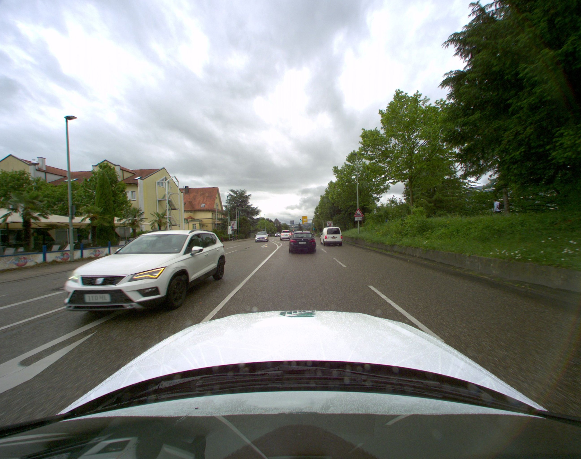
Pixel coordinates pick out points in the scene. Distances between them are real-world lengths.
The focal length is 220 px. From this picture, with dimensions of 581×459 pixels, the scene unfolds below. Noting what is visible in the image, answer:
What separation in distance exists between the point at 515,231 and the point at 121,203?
1500 inches

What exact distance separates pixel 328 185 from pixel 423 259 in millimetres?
37949

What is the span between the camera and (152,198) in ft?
127

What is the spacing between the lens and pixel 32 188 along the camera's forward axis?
1181 inches

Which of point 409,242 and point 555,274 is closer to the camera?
point 555,274

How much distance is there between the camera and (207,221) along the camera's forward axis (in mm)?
66389

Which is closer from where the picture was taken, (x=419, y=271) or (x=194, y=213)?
(x=419, y=271)

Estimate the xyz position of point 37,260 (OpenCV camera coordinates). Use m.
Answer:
(-13.77, 1.69, 11.64)

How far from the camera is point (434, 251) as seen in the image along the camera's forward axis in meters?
9.14

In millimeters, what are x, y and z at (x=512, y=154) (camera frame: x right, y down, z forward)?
(5380, -1802, 5377)

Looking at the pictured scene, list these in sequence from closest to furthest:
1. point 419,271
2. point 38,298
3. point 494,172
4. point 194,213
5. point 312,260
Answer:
point 38,298 → point 494,172 → point 419,271 → point 312,260 → point 194,213

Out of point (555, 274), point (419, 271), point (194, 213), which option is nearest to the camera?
point (555, 274)

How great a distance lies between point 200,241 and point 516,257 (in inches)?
350

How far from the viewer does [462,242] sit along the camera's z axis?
816 cm

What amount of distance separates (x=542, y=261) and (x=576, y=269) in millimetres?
616

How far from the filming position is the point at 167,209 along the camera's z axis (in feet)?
131

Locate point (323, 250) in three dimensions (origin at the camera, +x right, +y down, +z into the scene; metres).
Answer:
(2.18, 1.62, 16.42)

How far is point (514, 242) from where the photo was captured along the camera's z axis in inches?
259

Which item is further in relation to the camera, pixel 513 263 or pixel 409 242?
pixel 409 242

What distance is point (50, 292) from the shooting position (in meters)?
6.14

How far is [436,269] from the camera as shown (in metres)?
8.21

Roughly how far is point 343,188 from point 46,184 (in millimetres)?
43579

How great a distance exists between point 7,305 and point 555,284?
12.3 metres
